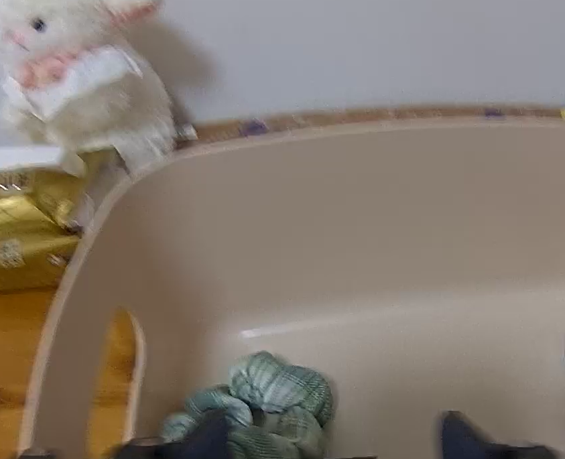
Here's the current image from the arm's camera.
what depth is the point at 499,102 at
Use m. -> 0.509 m
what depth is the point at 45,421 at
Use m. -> 0.128 m
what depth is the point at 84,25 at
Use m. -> 0.363 m
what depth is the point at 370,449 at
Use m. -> 0.224 m
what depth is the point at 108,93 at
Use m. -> 0.376 m
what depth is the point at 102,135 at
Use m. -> 0.389 m
